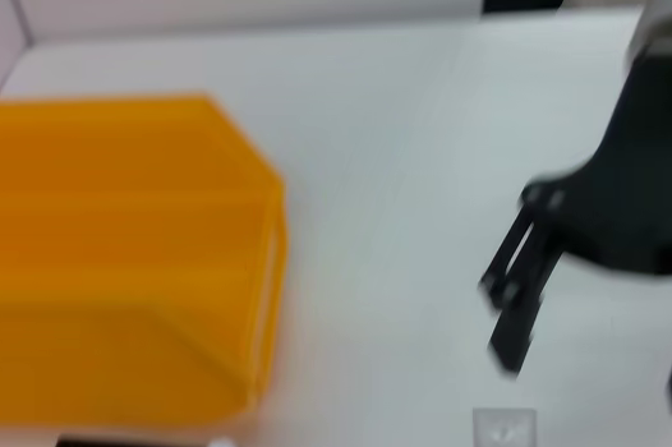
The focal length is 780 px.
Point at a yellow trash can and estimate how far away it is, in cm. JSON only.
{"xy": [104, 238], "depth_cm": 47.7}
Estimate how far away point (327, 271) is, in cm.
48.8
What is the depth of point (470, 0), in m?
0.67
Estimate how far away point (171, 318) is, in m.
0.33
